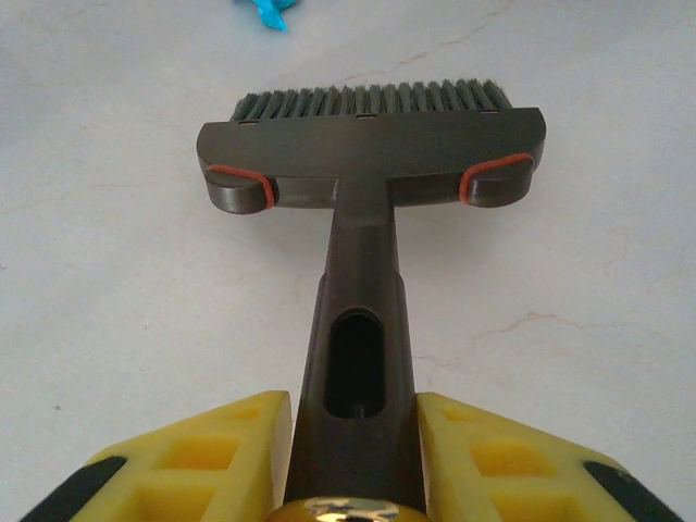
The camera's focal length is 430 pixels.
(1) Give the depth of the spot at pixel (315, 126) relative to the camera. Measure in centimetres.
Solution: 17.5
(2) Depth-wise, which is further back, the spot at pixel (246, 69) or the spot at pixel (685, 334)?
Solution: spot at pixel (246, 69)
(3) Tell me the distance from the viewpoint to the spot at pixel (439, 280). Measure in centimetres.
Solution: 19.9
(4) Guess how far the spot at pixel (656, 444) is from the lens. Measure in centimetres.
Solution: 16.7
